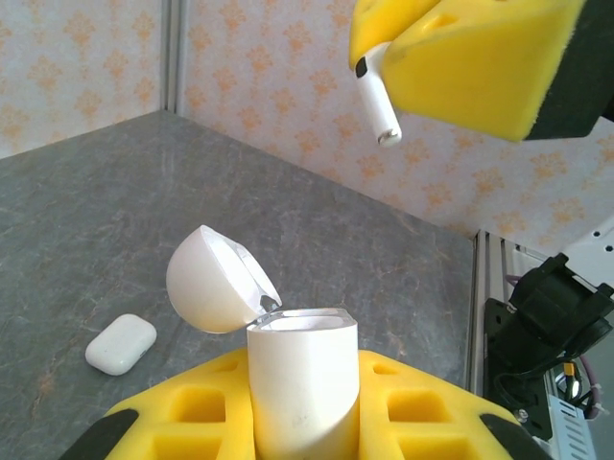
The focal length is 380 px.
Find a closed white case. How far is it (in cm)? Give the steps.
Pixel: (120, 343)
Edges: (104, 328), (137, 361)
Size in pixels = √((137 − 104)² + (361 − 328)²) = 47 px
True size ≈ 4.5 cm
Depth = focal length × true size ÷ size in pixels = 380 × 4.5 ÷ 47 = 36.4 cm
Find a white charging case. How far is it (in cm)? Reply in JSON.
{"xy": [302, 379], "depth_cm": 6.2}
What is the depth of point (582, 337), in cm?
38.1
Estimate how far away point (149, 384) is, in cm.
34.1
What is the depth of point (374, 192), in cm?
78.4
